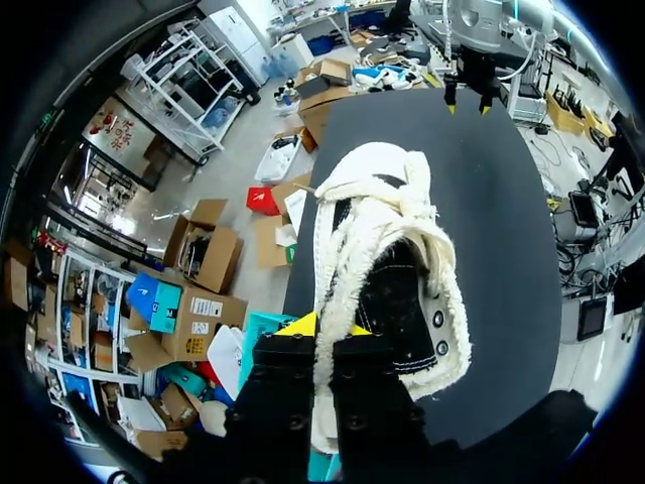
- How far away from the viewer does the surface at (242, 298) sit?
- The z-distance from the camera to the surface at (242, 298) is 148.6 cm.
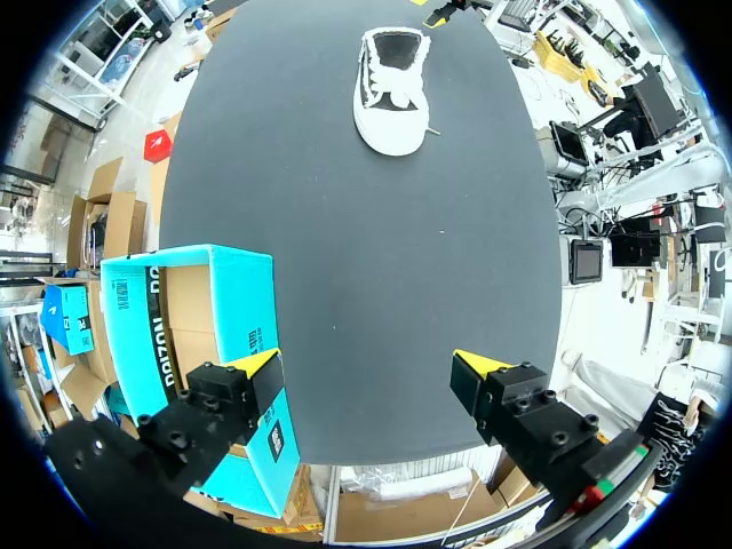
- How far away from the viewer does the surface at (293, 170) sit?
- The z-distance from the camera to the surface at (293, 170) is 31.0 cm.
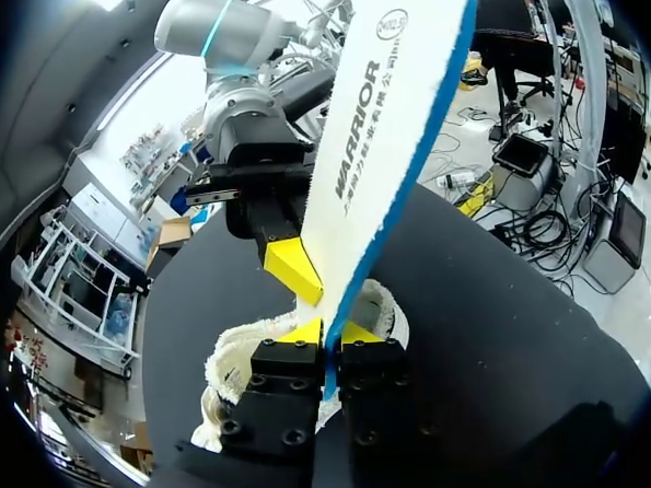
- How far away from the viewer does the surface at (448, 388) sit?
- The z-distance from the camera to the surface at (448, 388) is 14.0 cm.
